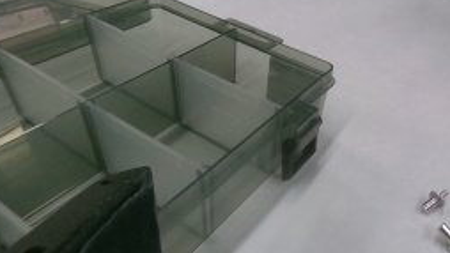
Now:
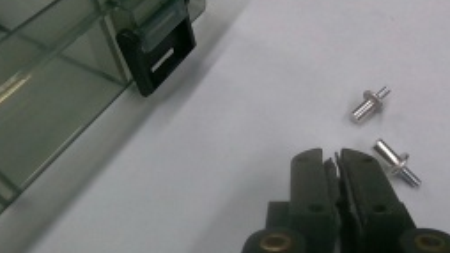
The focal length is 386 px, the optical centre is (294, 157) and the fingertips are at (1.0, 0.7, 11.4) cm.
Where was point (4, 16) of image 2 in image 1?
[194, 122]
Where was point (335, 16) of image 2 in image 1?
[406, 139]
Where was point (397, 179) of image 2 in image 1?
out of view
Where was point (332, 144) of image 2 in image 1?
[408, 224]
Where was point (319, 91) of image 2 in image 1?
[398, 188]
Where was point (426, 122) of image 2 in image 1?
out of view
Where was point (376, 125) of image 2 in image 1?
[438, 215]
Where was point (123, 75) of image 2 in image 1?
[271, 166]
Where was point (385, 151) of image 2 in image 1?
[447, 232]
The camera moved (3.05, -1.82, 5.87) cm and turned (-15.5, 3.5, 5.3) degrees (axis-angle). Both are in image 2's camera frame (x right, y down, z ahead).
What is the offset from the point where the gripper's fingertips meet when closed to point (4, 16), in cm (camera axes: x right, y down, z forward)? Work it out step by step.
Match in image 1: (194, 122)
Lens distortion: small
Corrected for the turn = (194, 122) rotated by (15.5, -3.5, -5.3) degrees = (153, 21)
Parallax in x = 153 - 4 = 149 px
Pixels from centre = 153 - 294 = -141 px
Depth = (focal length · move right - pixels from centre · move ahead) / parallax = (386 · 3.05 - (-141) · 5.87) / 149 = (1177.3 - (-827.67)) / 149 = 2004.97 / 149 = 13.5 cm
Right of the camera ≈ -10.3 cm
Down from the camera ≈ -5.0 cm
From the fingertips = (right, down, depth) - fingertips = (-10.3, -5.0, 13.5) - (1.0, 0.7, 11.4) = (-11.3, -5.7, 2.1) cm
Between the fingers? no
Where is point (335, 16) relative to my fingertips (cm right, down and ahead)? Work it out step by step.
Match in image 1: (406, 139)
Lens distortion: small
Corrected for the turn = (406, 139) rotated by (15.5, -3.5, -5.3) degrees = (379, 22)
Parallax in x = 379 - 335 = 44 px
Pixels from centre = 379 - 294 = 85 px
Depth = (focal length · move right - pixels from centre · move ahead) / parallax = (386 · 3.05 - 85 · 5.87) / 44 = (1177.3 - 498.95) / 44 = 678.35 / 44 = 15.4 cm
Right of the camera = (x - centre x) · depth / focal length = (335 - 294) · 15.4 / 386 = 1.6 cm
Down from the camera = (y - centre y) · depth / focal length = (16 - 157) · 15.4 / 386 = -5.6 cm
From the fingertips = (right, down, depth) - fingertips = (1.6, -5.6, 15.4) - (1.0, 0.7, 11.4) = (0.6, -6.3, 4.0) cm
Between the fingers? no
